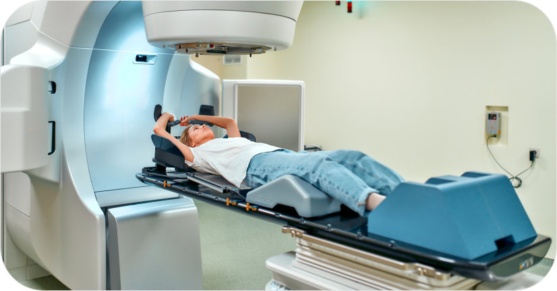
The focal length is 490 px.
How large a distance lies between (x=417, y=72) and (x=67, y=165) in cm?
258

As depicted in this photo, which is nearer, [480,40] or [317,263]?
[317,263]

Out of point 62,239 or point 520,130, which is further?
point 520,130

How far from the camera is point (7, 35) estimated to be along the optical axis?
253cm

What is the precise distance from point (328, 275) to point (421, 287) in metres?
0.26

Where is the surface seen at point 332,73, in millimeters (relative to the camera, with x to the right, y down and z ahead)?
(469, -631, 4320)

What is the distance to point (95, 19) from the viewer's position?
86.4 inches

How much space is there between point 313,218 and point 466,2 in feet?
8.67

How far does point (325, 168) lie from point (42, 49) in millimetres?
1460

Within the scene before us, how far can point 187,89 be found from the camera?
2693 mm

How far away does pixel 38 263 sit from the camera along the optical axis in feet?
8.77

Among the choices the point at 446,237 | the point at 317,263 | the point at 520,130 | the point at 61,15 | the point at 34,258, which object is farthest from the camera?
the point at 520,130

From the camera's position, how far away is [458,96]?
3512mm

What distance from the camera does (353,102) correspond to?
4184 mm

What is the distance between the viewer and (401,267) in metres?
1.12

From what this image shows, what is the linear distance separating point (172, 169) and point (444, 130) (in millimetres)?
2069

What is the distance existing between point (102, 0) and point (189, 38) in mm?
547

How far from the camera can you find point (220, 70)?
4820mm

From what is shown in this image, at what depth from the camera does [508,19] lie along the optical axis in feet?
10.6

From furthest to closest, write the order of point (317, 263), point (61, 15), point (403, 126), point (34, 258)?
point (403, 126) > point (34, 258) > point (61, 15) > point (317, 263)

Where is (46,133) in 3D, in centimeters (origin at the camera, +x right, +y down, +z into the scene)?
(-101, -5, 216)

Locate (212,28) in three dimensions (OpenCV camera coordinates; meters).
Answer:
(-0.25, -0.43, 1.83)
